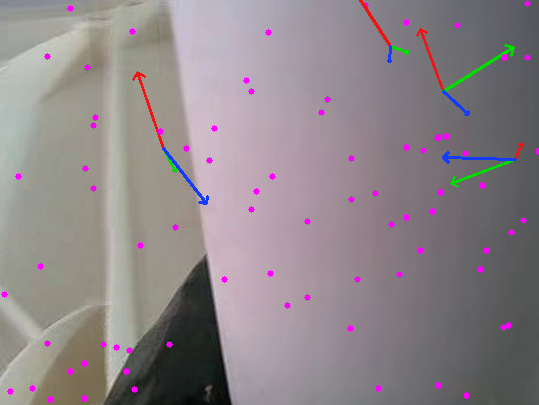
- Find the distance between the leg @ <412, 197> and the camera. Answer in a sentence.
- It's about 5.0 cm away.
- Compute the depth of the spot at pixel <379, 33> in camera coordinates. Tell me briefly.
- 4.6 cm.
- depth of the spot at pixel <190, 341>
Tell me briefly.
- Somewhere near 6.4 cm.
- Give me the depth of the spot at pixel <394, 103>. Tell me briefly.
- Maybe 4.8 cm.
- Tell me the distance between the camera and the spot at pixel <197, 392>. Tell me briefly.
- Roughly 5.9 cm.
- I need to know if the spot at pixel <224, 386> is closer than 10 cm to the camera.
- yes
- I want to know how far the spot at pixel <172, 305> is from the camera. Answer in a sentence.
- That's 7.1 cm.
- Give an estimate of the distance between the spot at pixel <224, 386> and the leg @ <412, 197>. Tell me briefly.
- Approximately 3.3 cm.
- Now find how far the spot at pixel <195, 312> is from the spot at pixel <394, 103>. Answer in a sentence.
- I'd say 3.9 cm.
